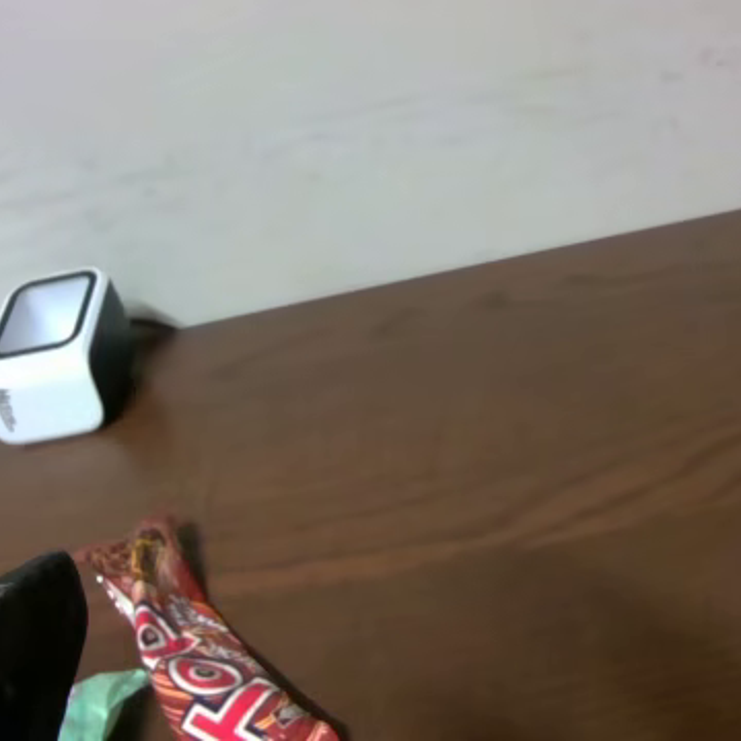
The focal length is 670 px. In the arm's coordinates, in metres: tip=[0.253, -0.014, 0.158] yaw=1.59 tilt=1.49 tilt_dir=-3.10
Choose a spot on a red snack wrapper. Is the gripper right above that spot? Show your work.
Red snack wrapper: pixel (225, 702)
Spot straight below the gripper: below the image
Offset right in the image ~ -0.100 m
Offset up in the image ~ 0.089 m
Image right, in the arm's axes = (cos(yaw), sin(yaw)) = (cos(1.59), sin(1.59)) = (-0.019, 1.000)
Image up, in the arm's axes = (-sin(yaw), cos(yaw)) = (-1.000, -0.019)
Move = offset right * image right + offset up * image up = -0.100 * (-0.019, 1.000) + 0.089 * (-1.000, -0.019) = (-0.087, -0.102) m
Target = tip + move = (0.253, -0.014) + (-0.087, -0.102) = (0.166, -0.116) m
Distance to move = sqrt((-0.087)**2 + (-0.102)**2) = 0.134 m
Lined up (within 0.02 m)? 0.134 >= 0.02, so no
